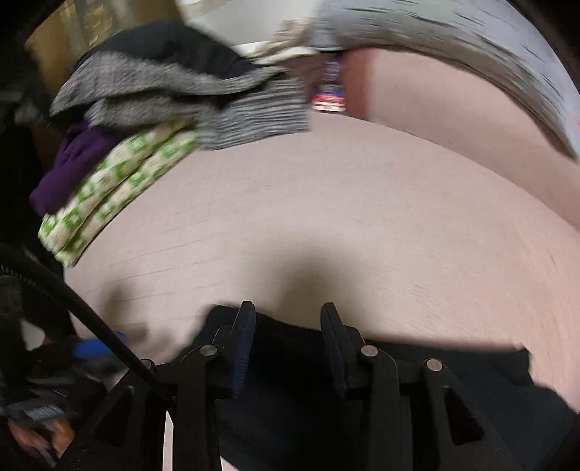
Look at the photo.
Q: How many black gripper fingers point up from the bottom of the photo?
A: Two fingers
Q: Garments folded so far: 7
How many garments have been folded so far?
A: 7 garments
Q: Next: the spot at pixel (x=198, y=195) or the spot at pixel (x=447, y=265), which is closer to the camera?
A: spot at pixel (x=447, y=265)
Q: So how far away from us is the red-and-blue packet @ (x=328, y=91) in this picture? [millimeters] No need to be exact.
A: 460
Q: What is the direct line distance between the red-and-blue packet @ (x=328, y=91) and the spot at pixel (x=198, y=195)? [millimeters] No need to be exact.
A: 416
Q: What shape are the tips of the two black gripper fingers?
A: The tips taper to narrow points.
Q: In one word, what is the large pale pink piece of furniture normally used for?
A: Sitting
